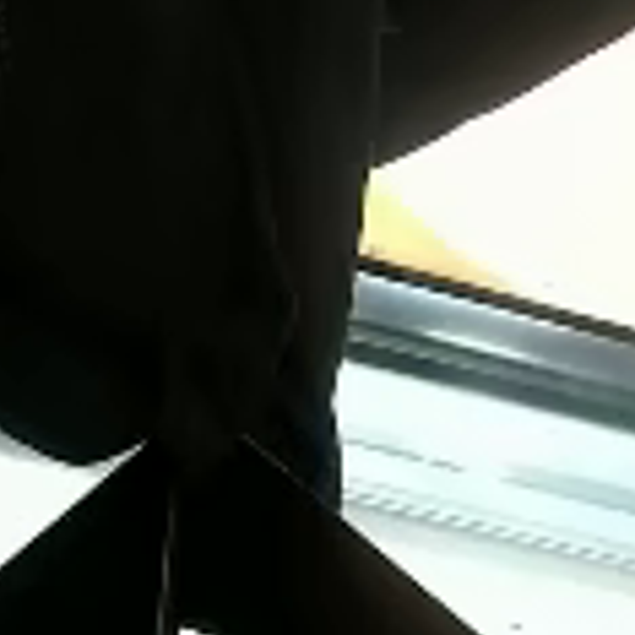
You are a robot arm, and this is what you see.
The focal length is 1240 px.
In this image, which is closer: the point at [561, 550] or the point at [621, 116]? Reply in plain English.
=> In the comparison between the point at [561, 550] and the point at [621, 116], the closer to the camera is the point at [621, 116].
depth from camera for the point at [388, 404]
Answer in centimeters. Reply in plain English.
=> The range from the camera to the point at [388, 404] is 32.8 centimetres.
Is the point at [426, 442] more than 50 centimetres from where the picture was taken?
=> No.
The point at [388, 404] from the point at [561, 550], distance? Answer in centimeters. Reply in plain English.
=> The Euclidean distance from the point at [388, 404] to the point at [561, 550] measures 6.7 centimetres.
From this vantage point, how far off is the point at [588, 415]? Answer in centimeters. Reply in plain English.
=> Relative to the camera, the point at [588, 415] sits at a depth of 33.3 centimetres.
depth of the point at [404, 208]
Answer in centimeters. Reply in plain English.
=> From the lens, the point at [404, 208] is about 30.6 centimetres away.
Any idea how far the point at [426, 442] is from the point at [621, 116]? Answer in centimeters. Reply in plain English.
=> The real-world distance between the point at [426, 442] and the point at [621, 116] is approximately 9.7 centimetres.
